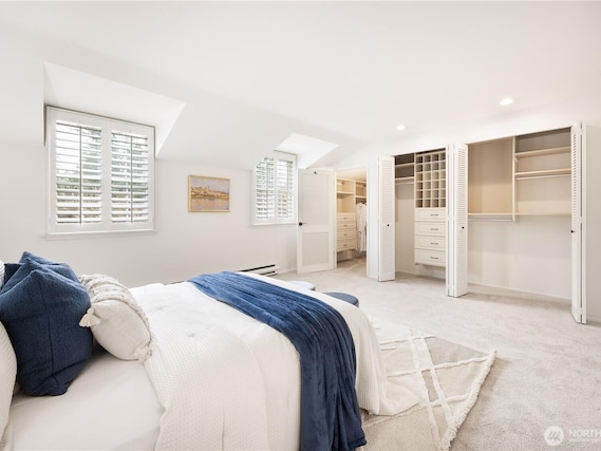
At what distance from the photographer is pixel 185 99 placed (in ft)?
10.3

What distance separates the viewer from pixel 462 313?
324cm

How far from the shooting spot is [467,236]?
4081mm

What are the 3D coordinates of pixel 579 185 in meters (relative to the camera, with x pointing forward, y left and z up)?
(2.91, -2.85, 0.41)

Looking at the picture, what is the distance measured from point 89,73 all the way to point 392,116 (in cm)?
343

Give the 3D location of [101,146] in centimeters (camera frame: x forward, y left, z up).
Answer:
(344, 235, 94)

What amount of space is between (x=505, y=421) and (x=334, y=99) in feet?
10.6

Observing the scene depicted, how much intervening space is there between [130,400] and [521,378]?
7.65 ft

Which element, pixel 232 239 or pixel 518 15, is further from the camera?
pixel 232 239

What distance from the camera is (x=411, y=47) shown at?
2.32 metres

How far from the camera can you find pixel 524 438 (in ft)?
4.71

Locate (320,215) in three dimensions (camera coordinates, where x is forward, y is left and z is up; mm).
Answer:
(5633, -398, 186)

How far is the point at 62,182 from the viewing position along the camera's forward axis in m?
3.22

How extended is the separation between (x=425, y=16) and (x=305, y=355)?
2.29m

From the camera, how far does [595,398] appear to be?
5.65ft

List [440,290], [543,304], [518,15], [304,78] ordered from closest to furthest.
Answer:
1. [518,15]
2. [304,78]
3. [543,304]
4. [440,290]

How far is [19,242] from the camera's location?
9.86ft

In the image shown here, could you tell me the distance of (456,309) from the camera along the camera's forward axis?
3.34 metres

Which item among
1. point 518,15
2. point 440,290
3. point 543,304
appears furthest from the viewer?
point 440,290

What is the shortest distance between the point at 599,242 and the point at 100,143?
5652 mm

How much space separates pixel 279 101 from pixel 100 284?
278 cm

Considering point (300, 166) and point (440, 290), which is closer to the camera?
point (440, 290)

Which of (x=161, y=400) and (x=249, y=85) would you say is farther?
(x=249, y=85)
